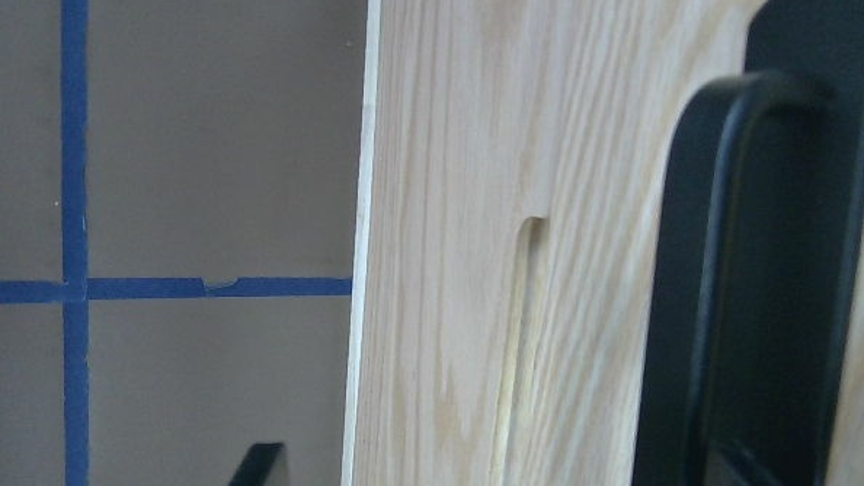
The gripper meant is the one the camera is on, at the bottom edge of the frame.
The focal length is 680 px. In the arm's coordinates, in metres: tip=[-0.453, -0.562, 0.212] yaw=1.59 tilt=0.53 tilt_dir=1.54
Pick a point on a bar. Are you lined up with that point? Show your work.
Bar: pixel (707, 316)
Spot straight below the gripper: (256, 292)
Offset right in the picture ≈ 0.023 m
Offset up in the picture ≈ 0.041 m (as if seen from straight overhead; perspective puts the point's pixel below the landing spot)
Picture right, in the arm's axes = (cos(yaw), sin(yaw)) = (cos(1.59), sin(1.59)) = (-0.019, 1.000)
Picture up, in the arm's axes = (-sin(yaw), cos(yaw)) = (-1.000, -0.019)
Move = offset right × picture right + offset up × picture up = 0.023 × (-0.019, 1.000) + 0.041 × (-1.000, -0.019) = (-0.041, 0.022) m
New position = tip + move = (-0.453, -0.562) + (-0.041, 0.022) = (-0.494, -0.540) m
Length of the move = √((-0.041)² + 0.022²) = 0.047 m
Lined up (within 0.02 m)? 0.047 ≥ 0.02, so no
